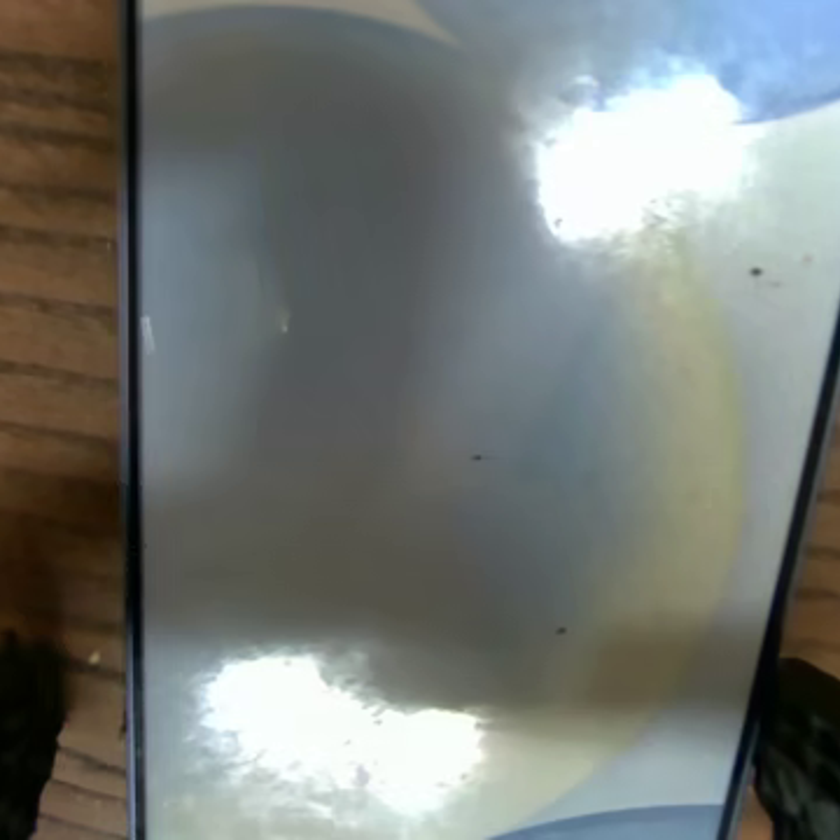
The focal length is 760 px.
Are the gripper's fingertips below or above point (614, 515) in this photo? The gripper's fingertips appear below point (614, 515) in the photo.
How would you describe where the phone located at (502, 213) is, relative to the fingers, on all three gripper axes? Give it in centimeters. You'd move 1.1cm to the right, 5.6cm up and 1.2cm forward.
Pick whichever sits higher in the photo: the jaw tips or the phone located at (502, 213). The phone located at (502, 213) is higher in the photo.
